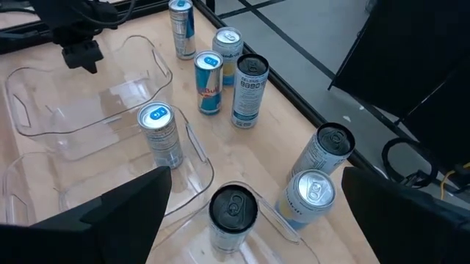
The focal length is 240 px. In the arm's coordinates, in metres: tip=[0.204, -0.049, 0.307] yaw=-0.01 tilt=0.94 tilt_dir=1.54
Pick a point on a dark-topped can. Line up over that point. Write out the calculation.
Dark-topped can: pixel (234, 209)
Spot straight below the gripper: (240, 240)
Offset right in the image ≈ -0.007 m
Offset up in the image ≈ 0.030 m
Image right, in the arm's axes = (cos(yaw), sin(yaw)) = (cos(-0.01), sin(-0.01)) = (1.000, -0.010)
Image up, in the arm's axes = (-sin(yaw), cos(yaw)) = (0.010, 1.000)
Move = offset right · image right + offset up · image up = -0.007 · (1.000, -0.010) + 0.030 · (0.010, 1.000) = (-0.007, 0.030) m
New position = tip + move = (0.204, -0.049) + (-0.007, 0.030) = (0.197, -0.019) m
Length of the move = √((-0.007)² + 0.030²) = 0.031 m
Lined up to begin with (within 0.02 m)? 0.031 ≥ 0.02, so no
